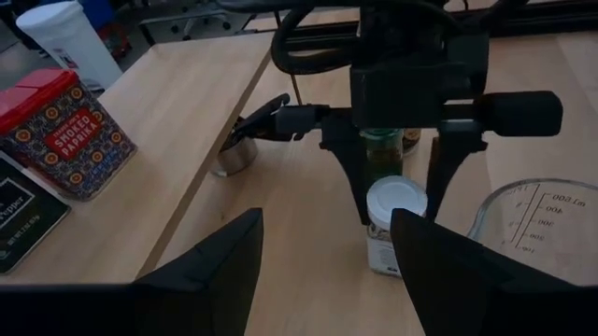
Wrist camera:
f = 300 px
camera range to pixel (x=412, y=273) ... 90mm.
sensor-to-pixel (x=164, y=221) distance ... 212mm.
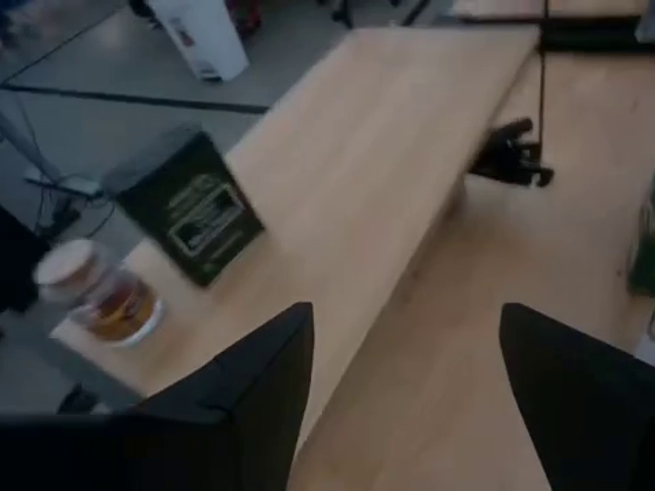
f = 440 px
camera range to pixel (x=36, y=298) ... 1864mm.
sensor-to-pixel (x=607, y=79) distance ... 517mm.
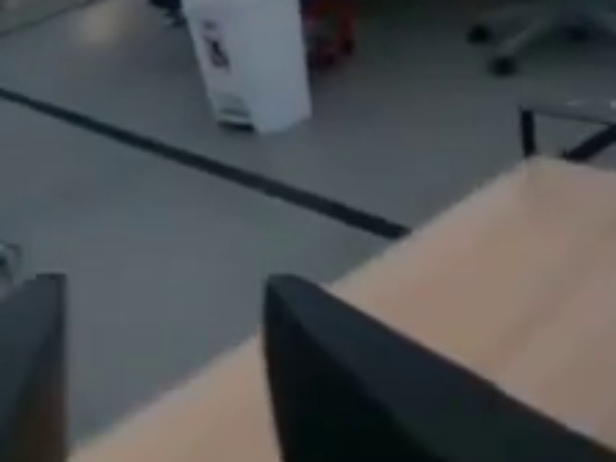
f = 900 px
camera range to pixel (x=465, y=308) ... 461mm.
sensor-to-pixel (x=131, y=17) distance ... 4726mm.
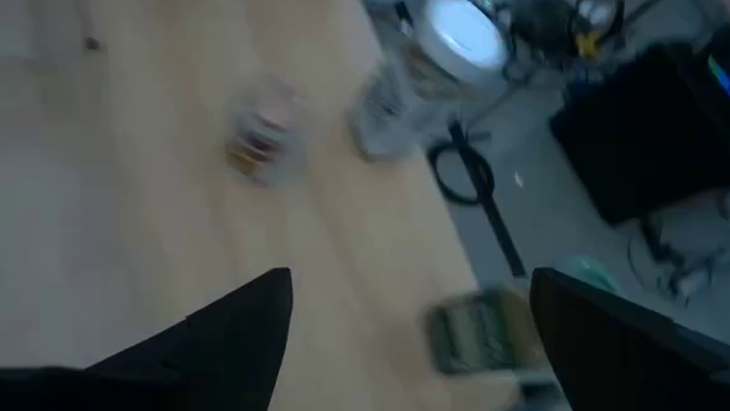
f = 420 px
camera range to pixel (x=577, y=356) ... 84mm.
sensor-to-pixel (x=634, y=239) distance ... 1977mm.
